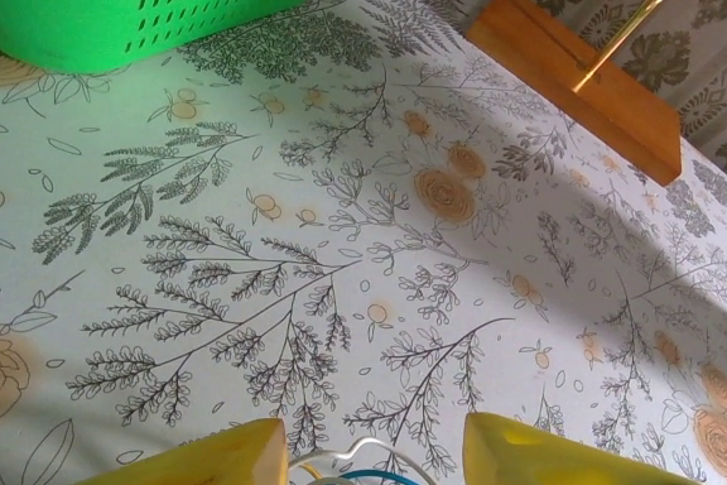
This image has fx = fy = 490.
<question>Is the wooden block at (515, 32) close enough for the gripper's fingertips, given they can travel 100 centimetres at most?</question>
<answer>Yes</answer>
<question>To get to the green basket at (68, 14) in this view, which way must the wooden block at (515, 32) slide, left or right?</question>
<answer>Left</answer>
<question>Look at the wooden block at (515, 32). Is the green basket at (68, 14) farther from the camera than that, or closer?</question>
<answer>Closer</answer>
